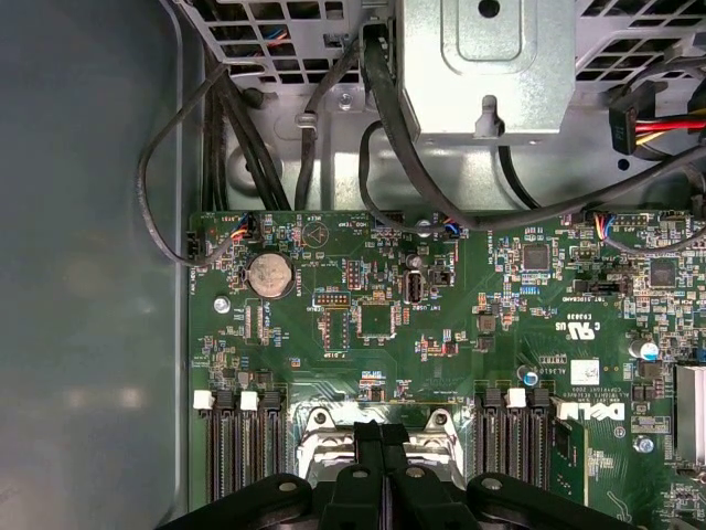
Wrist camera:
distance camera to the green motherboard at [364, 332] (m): 0.204
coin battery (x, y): [267, 275]
